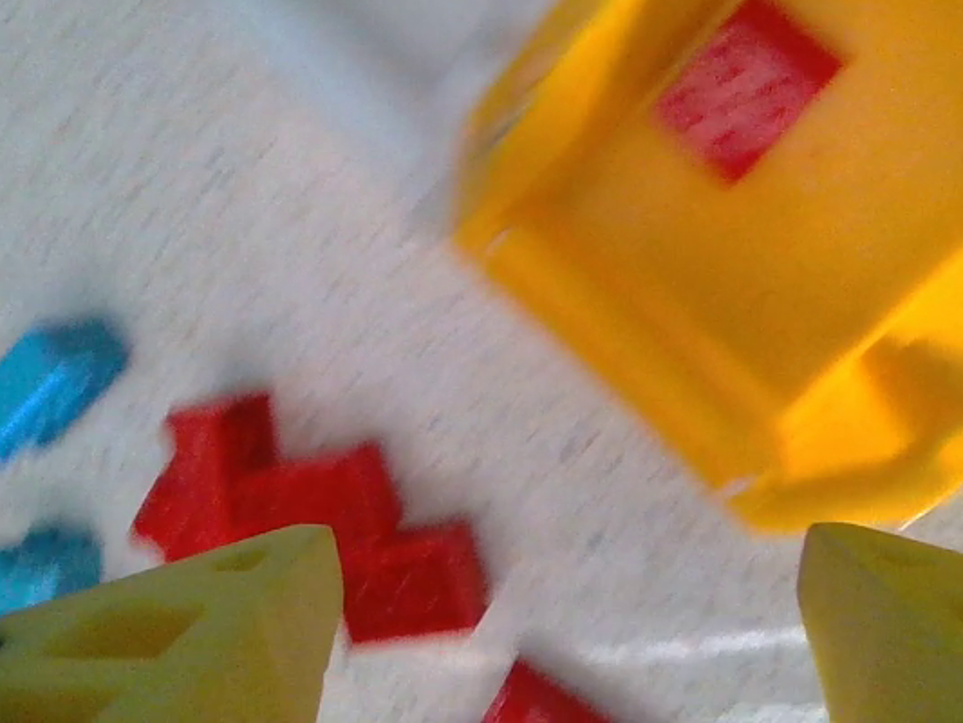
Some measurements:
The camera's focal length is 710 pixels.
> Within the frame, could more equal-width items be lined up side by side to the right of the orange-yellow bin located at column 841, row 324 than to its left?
no
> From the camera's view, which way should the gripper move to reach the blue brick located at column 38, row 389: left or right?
left
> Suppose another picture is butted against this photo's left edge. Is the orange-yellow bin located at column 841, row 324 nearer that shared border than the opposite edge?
no
